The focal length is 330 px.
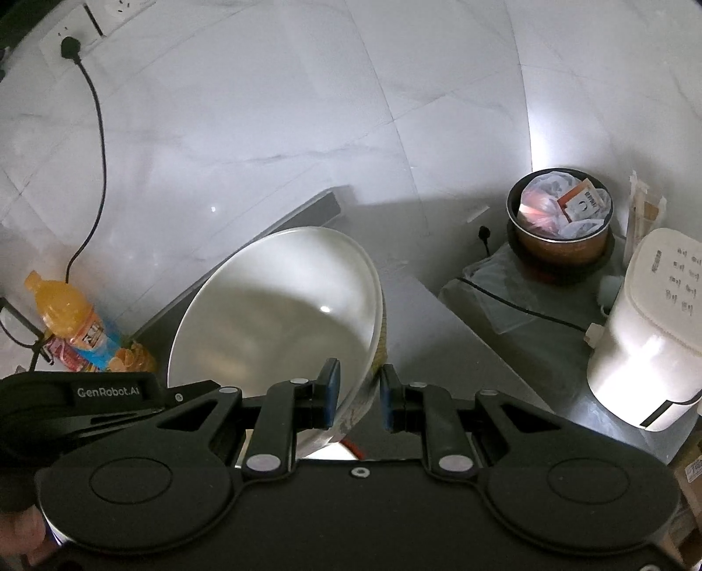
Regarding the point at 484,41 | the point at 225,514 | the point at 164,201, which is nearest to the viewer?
the point at 225,514

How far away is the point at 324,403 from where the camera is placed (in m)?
0.094

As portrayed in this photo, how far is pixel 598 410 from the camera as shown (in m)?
0.405

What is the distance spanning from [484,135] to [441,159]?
13.0 cm

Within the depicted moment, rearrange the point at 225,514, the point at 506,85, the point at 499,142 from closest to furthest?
the point at 225,514
the point at 506,85
the point at 499,142

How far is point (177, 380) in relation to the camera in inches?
6.61

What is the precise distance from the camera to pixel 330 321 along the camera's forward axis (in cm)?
20.2

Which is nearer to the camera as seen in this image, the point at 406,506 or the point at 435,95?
the point at 406,506

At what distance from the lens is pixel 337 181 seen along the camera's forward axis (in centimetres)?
53.7

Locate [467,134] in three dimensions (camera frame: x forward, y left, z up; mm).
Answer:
(602, -222, 322)

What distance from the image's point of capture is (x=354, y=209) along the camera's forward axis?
0.583m

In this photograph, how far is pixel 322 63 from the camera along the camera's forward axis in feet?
1.334

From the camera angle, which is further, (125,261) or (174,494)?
(125,261)

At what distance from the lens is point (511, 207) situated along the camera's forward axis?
58.4 centimetres

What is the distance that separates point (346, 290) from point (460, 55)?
1.879 ft

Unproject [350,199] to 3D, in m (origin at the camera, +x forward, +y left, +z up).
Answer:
(0.569, 0.018, 0.159)

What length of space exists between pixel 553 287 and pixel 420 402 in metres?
0.595

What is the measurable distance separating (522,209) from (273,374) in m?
0.576

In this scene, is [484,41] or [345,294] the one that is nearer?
[345,294]

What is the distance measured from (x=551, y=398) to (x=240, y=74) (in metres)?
0.703

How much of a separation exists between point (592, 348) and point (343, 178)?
529 millimetres

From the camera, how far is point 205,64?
0.332 metres

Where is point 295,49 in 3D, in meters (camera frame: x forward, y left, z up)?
(0.377, 0.094, 0.348)
